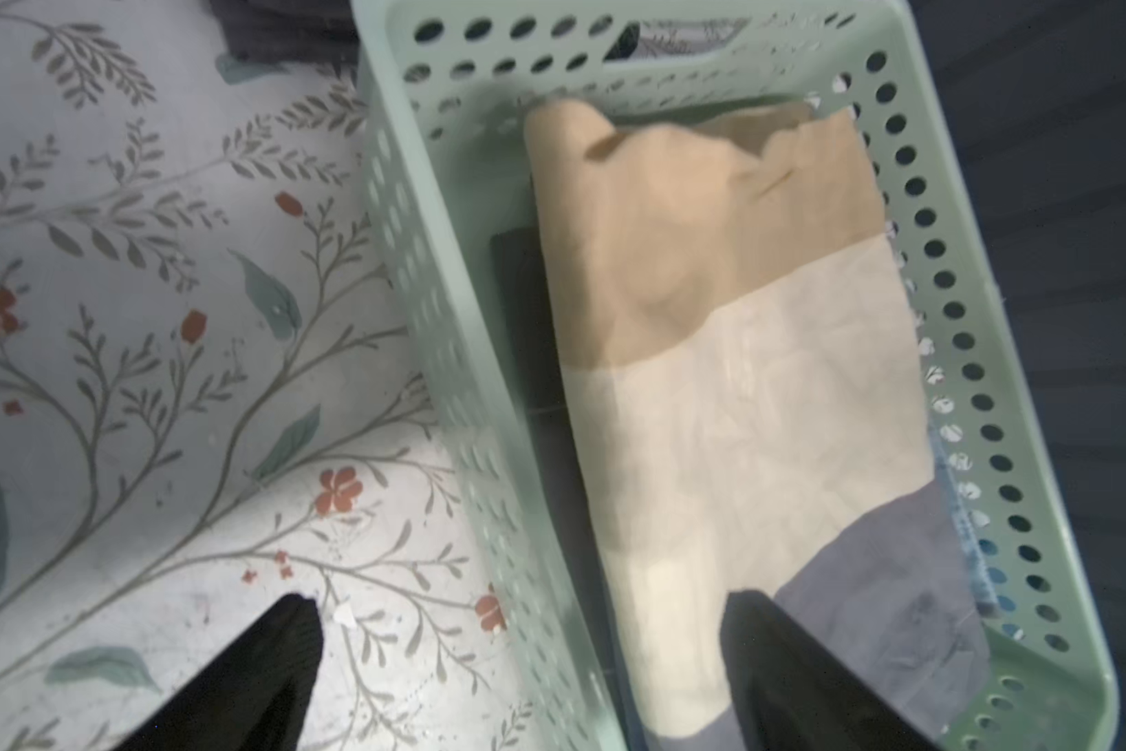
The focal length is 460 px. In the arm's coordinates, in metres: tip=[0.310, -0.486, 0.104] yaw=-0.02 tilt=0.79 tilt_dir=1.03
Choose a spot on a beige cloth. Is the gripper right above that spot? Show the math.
Beige cloth: pixel (734, 317)
Going straight down, the gripper lands at: (414, 543)
Offset right in the image ≈ 0.107 m
Offset up in the image ≈ 0.077 m
Image right, in the arm's axes = (cos(yaw), sin(yaw)) = (cos(-0.02), sin(-0.02)) = (1.000, -0.020)
Image up, in the arm's axes = (-sin(yaw), cos(yaw)) = (0.020, 1.000)
Move = offset right * image right + offset up * image up = 0.107 * (1.000, -0.020) + 0.077 * (0.020, 1.000) = (0.109, 0.075) m
Target = tip + move = (0.310, -0.486) + (0.109, 0.075) = (0.419, -0.411) m
Distance to move = sqrt(0.109^2 + 0.075^2) = 0.132 m
Lined up (within 0.02 m)? 0.132 >= 0.02, so no
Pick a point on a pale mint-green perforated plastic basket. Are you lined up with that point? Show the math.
Pale mint-green perforated plastic basket: pixel (491, 28)
Going straight down, the gripper lands at: (414, 543)
Offset right in the image ≈ -0.002 m
Offset up in the image ≈ 0.139 m
Image right, in the arm's axes = (cos(yaw), sin(yaw)) = (cos(-0.02), sin(-0.02)) = (1.000, -0.020)
Image up, in the arm's axes = (-sin(yaw), cos(yaw)) = (0.020, 1.000)
Move = offset right * image right + offset up * image up = -0.002 * (1.000, -0.020) + 0.139 * (0.020, 1.000) = (0.001, 0.139) m
Target = tip + move = (0.310, -0.486) + (0.001, 0.139) = (0.311, -0.347) m
Distance to move = sqrt(0.001^2 + 0.139^2) = 0.139 m
Lined up (within 0.02 m)? 0.139 >= 0.02, so no
